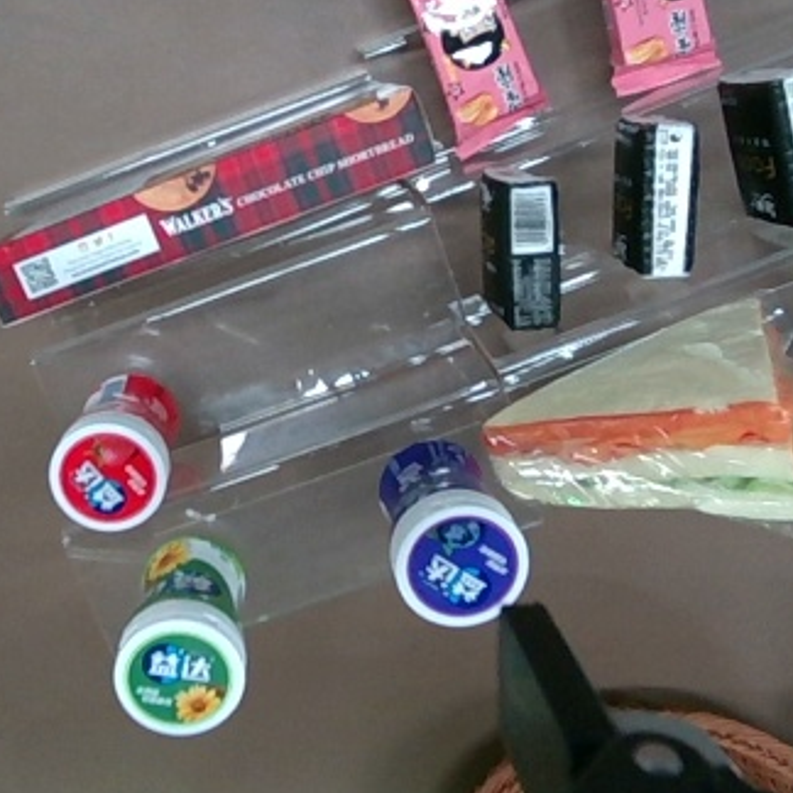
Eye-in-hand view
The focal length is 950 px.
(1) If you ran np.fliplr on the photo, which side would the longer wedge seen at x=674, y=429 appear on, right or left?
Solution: Left.
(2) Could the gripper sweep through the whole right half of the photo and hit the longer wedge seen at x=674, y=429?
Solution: Yes.
